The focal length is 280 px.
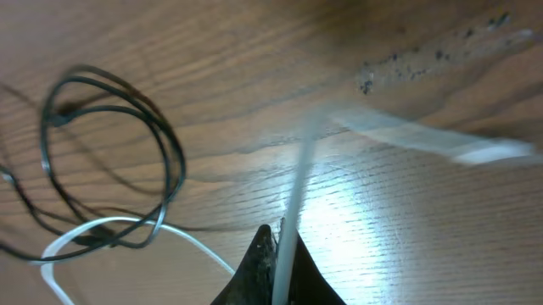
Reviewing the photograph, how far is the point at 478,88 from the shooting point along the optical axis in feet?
0.484

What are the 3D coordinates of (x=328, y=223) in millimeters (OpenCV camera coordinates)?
(43, 52, 197)

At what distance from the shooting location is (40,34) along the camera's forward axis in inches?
8.07

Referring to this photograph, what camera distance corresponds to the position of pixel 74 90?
0.214 metres

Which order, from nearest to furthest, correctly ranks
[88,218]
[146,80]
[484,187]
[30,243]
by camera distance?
[484,187]
[146,80]
[88,218]
[30,243]

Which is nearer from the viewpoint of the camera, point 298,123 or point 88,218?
point 298,123

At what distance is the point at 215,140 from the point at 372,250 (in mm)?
137

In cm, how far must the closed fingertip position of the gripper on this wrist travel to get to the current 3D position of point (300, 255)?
2.3

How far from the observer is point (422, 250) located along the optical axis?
0.613 ft

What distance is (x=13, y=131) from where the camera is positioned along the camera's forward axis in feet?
0.808

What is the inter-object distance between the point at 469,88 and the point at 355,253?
0.129 m

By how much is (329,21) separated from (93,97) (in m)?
0.182

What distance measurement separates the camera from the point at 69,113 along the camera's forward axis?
22.3cm

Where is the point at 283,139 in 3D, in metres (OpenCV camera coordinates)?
(0.010, -0.008, 0.185)

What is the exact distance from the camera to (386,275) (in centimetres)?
20.0

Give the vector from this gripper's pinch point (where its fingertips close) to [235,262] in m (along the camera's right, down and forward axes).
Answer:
(-0.028, 0.059, 0.137)

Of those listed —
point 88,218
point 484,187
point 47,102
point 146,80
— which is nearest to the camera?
point 484,187

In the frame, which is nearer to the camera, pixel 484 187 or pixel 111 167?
pixel 484 187

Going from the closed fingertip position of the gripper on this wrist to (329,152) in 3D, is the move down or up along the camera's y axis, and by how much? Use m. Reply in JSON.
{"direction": "up", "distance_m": 0.034}

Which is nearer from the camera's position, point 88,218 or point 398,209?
point 398,209

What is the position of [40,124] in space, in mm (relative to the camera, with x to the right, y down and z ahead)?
(-197, -24, 235)

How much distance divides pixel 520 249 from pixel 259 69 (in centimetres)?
19.8

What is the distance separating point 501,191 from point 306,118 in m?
0.123

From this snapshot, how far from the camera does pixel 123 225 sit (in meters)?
0.251

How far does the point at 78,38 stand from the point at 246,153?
0.149m

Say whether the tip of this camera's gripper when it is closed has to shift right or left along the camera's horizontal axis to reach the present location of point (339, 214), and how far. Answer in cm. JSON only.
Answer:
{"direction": "right", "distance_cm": 5.0}

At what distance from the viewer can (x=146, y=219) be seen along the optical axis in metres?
0.237
